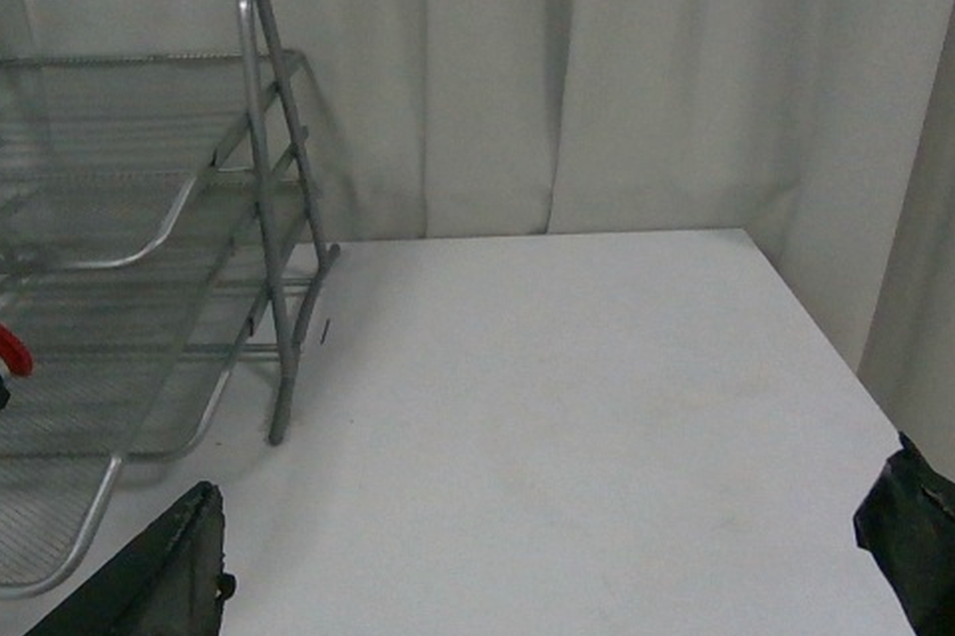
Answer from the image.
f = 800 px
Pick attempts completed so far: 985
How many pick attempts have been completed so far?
985 pick attempts

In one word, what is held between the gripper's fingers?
Nothing

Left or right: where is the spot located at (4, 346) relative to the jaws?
I'm going with left.

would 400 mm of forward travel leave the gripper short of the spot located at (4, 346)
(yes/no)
no

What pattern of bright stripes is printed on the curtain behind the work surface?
The curtain has no bright stripes; it is a plain greyish fabric.

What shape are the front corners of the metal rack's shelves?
The front corners of the shelves are rounded.

